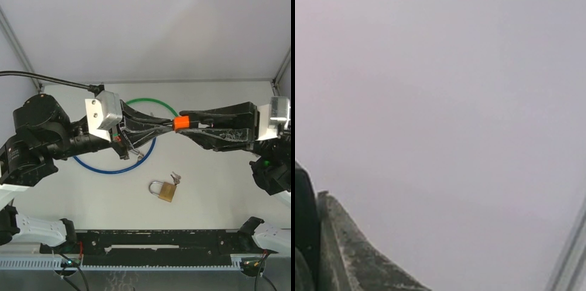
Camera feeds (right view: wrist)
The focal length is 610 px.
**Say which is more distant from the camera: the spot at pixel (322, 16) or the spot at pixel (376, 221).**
spot at pixel (376, 221)

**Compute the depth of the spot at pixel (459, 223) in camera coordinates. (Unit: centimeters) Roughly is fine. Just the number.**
94

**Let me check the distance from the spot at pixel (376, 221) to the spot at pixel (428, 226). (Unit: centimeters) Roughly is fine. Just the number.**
8

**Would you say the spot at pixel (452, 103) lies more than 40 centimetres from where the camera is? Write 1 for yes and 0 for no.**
1

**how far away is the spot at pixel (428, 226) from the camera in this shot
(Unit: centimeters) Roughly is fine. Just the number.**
92

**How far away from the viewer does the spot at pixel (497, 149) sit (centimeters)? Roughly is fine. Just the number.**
93

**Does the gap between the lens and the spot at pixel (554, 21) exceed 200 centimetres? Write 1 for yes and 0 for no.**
0

